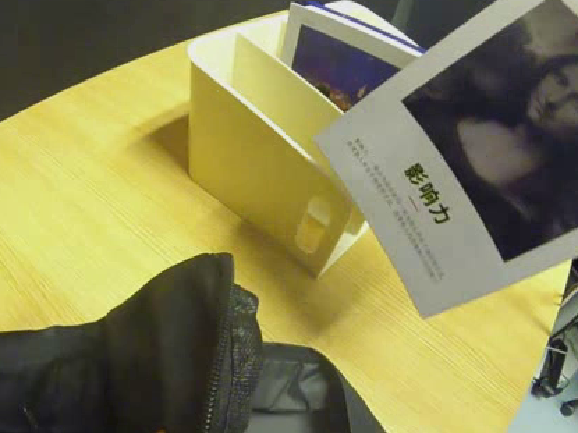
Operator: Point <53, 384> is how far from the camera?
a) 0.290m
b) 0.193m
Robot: a
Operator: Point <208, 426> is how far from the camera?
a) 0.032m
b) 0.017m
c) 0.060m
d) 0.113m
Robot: d
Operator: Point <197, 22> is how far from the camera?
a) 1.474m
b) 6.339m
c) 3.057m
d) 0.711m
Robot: d
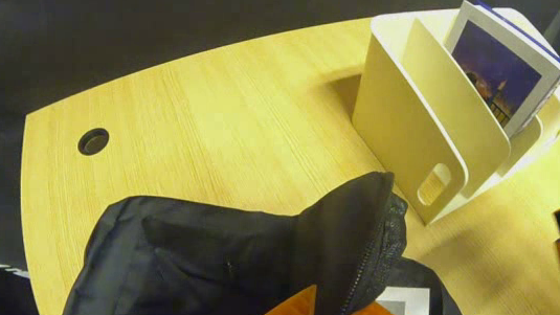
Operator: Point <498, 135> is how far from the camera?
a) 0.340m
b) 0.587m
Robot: a
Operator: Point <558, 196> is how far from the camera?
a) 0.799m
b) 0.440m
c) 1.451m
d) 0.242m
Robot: b
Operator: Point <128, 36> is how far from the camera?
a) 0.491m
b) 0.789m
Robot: a
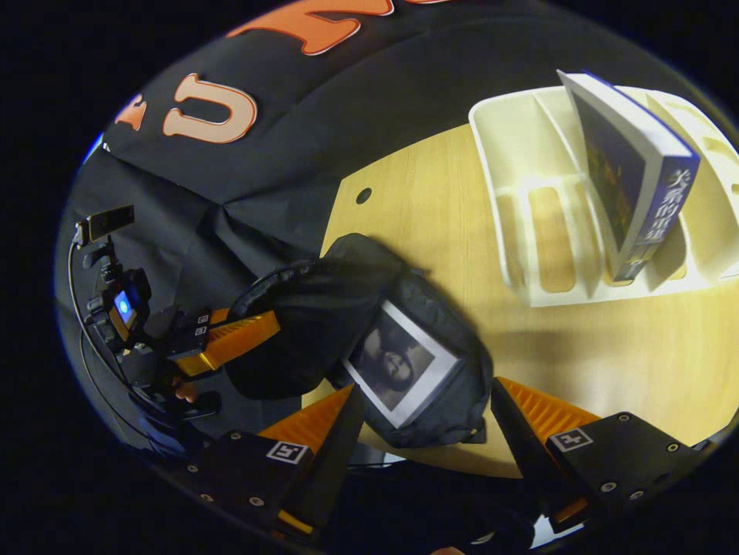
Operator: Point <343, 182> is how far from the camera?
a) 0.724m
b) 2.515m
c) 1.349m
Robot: a
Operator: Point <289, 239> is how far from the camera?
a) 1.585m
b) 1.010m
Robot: b
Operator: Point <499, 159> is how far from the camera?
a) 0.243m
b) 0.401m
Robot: a
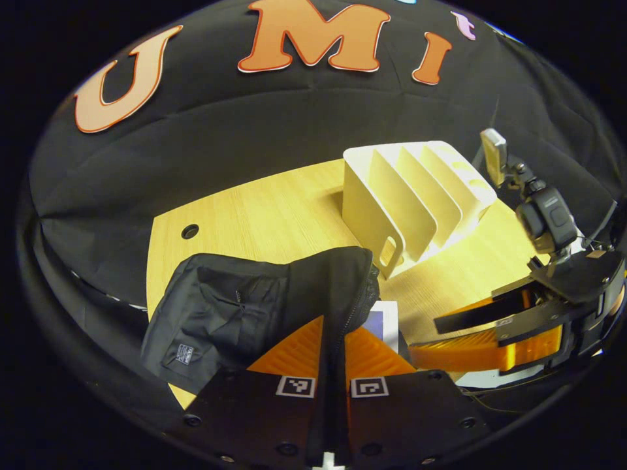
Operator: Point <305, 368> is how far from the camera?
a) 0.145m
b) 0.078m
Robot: b
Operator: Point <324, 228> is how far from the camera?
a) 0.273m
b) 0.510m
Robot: b
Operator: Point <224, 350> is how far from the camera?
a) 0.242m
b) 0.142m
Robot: a
